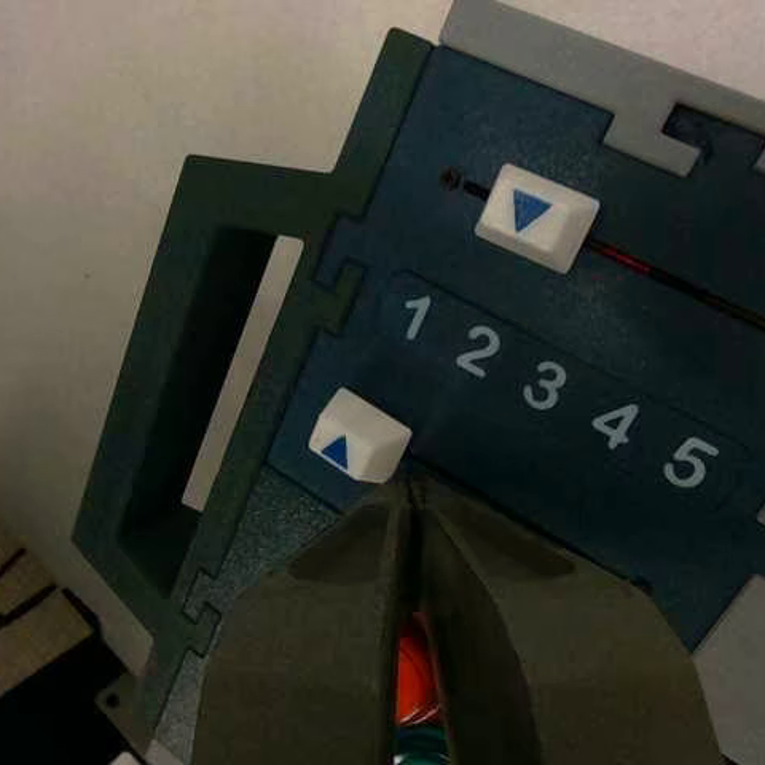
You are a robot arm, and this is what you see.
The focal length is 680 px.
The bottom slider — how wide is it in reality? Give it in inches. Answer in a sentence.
A gripper closing on the bottom slider needs an opening of about 0.8 inches.
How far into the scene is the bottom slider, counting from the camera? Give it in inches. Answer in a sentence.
Looking through the camera, the bottom slider is about 5.5 inches away.
